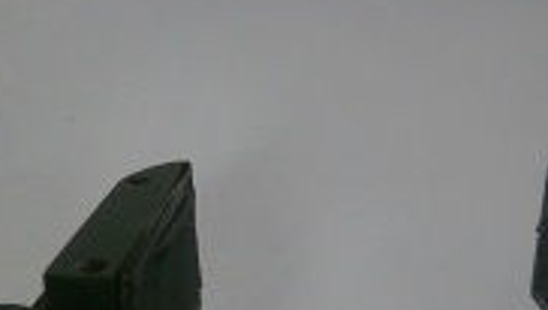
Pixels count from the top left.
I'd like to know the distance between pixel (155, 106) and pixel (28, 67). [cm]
I get 3.5 cm.
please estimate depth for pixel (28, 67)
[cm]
18.5 cm or so.
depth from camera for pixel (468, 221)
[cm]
Its depth is about 19.5 cm.
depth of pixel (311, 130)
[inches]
7.8 in.
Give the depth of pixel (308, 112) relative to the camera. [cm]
It's about 20.0 cm away.
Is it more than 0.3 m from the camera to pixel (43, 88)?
no
